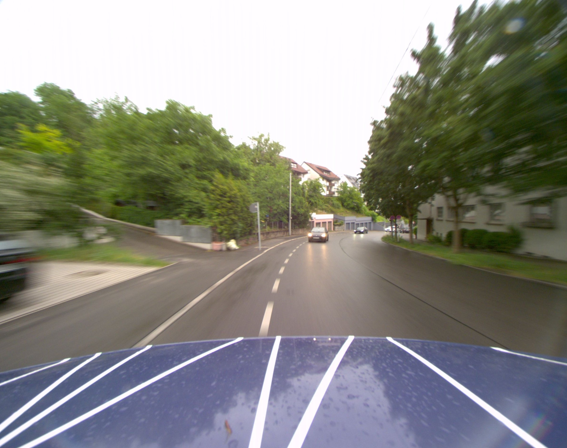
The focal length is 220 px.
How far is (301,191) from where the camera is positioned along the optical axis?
31392mm

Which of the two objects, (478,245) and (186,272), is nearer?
(186,272)

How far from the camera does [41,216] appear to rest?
8216mm

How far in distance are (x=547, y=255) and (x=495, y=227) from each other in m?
4.15

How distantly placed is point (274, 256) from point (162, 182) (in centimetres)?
1042

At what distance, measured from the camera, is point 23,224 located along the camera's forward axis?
26.5 feet

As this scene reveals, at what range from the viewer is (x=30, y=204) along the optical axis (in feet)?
25.4

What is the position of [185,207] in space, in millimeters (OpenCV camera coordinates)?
(-6479, -1100, 14051)

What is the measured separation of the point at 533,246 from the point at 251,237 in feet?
54.8

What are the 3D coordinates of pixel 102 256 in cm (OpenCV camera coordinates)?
(-653, 116, 762)

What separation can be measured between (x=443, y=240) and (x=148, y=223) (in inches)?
1036

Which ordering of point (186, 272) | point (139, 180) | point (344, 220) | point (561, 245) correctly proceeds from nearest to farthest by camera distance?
point (186, 272), point (561, 245), point (139, 180), point (344, 220)

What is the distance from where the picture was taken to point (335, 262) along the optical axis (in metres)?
9.88

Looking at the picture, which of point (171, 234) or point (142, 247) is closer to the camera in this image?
point (142, 247)

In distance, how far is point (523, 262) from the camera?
1009 cm

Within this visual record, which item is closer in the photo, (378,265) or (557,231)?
(378,265)

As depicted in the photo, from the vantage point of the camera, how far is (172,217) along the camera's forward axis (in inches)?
584

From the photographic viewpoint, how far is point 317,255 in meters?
11.8

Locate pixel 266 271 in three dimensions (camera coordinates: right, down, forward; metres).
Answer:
(-0.65, 1.76, 7.87)

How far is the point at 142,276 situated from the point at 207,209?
23.2 feet

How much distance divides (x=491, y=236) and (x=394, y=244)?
6.95m

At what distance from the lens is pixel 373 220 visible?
7306 cm

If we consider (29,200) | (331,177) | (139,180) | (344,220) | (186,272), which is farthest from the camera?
(331,177)
